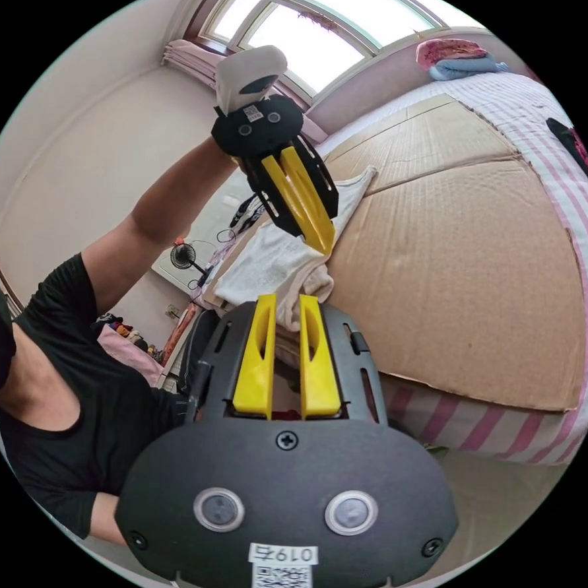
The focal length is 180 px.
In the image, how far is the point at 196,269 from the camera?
142.1cm

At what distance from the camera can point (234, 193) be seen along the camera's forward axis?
5.548 feet

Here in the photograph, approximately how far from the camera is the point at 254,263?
1.771ft

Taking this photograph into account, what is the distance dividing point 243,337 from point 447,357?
0.436 ft

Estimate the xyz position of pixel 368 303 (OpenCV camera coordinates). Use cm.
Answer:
(7.4, 1.0, 17.5)

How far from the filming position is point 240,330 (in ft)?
0.29

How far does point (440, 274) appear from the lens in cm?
13.0

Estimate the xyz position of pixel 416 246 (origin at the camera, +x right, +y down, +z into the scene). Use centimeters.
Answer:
(12.6, -4.9, 16.2)

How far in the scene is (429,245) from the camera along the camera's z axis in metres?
0.15

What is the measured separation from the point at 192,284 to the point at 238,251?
0.71 m

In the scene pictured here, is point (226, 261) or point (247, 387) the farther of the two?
point (226, 261)

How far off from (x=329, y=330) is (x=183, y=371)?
770mm

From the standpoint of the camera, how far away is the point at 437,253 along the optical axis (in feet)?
0.46

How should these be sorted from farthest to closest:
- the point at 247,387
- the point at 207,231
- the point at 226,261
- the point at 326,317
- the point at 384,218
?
the point at 207,231 → the point at 226,261 → the point at 384,218 → the point at 326,317 → the point at 247,387

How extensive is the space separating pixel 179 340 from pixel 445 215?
146.7 centimetres

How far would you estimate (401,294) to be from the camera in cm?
15.2

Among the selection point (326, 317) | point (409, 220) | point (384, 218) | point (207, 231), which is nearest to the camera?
point (326, 317)

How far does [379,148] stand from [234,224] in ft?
4.02

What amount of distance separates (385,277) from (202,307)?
1.25 meters

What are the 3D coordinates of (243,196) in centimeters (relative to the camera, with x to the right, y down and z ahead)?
(-52.4, -101.5, 173.7)

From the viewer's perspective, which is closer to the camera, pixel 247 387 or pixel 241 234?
pixel 247 387

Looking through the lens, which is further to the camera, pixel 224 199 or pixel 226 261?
pixel 224 199

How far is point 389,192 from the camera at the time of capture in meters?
0.24
